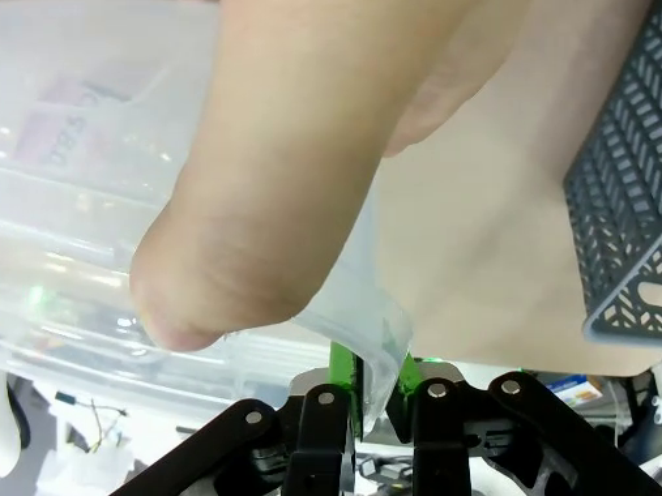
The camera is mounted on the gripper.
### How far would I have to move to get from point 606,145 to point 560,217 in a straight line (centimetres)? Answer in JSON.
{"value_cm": 10}

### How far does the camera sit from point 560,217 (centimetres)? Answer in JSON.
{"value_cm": 36}

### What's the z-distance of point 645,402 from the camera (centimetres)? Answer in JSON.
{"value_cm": 206}

